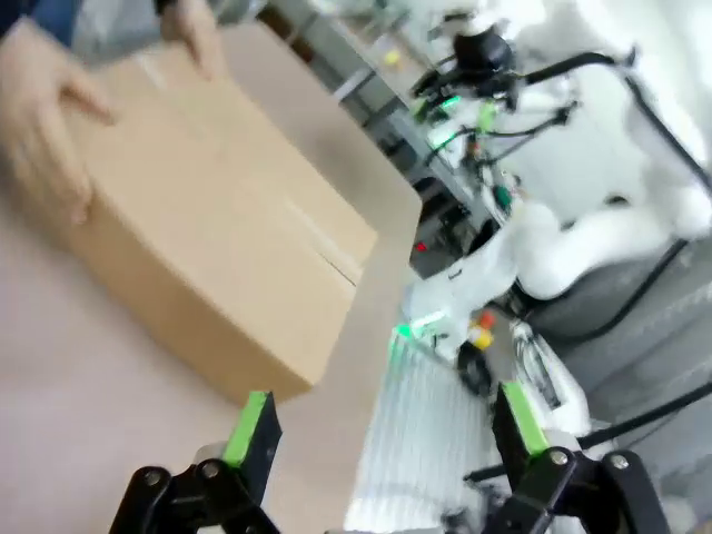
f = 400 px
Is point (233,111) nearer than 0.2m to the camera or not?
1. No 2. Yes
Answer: 1
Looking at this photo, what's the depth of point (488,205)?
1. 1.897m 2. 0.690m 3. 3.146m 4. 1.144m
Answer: 1
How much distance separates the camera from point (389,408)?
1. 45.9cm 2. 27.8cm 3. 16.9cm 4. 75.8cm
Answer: 4
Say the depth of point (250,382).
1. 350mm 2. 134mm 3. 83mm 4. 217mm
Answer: 1
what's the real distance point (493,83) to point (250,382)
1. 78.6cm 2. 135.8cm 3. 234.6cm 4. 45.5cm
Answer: 4
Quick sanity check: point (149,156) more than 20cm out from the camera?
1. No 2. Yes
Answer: 2
